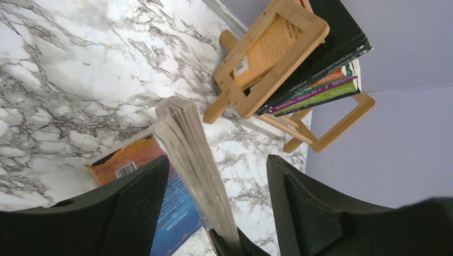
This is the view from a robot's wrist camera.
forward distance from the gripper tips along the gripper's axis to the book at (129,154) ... 11 cm.
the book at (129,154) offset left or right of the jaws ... Left: 14 cm.
